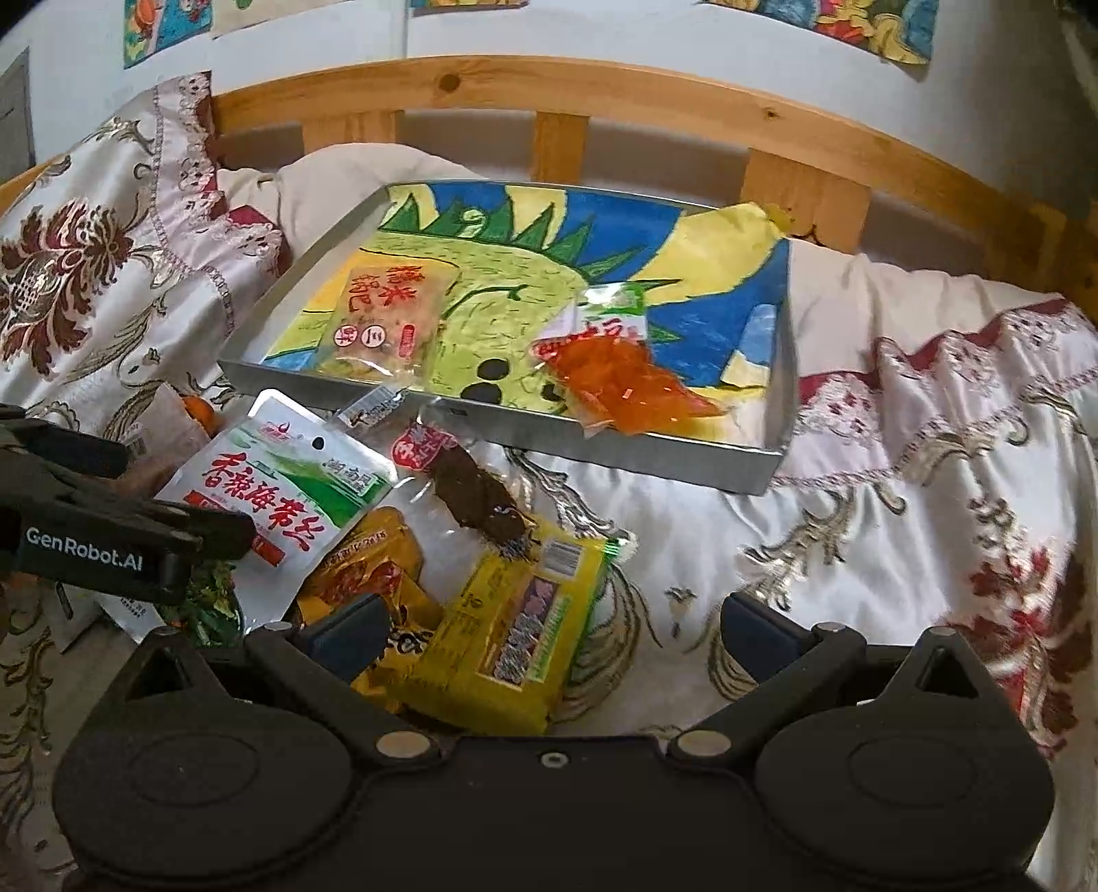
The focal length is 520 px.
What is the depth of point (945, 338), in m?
0.259
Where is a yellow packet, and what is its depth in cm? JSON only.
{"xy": [493, 670], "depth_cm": 16.7}
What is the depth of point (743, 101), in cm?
31.8
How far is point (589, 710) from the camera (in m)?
0.173
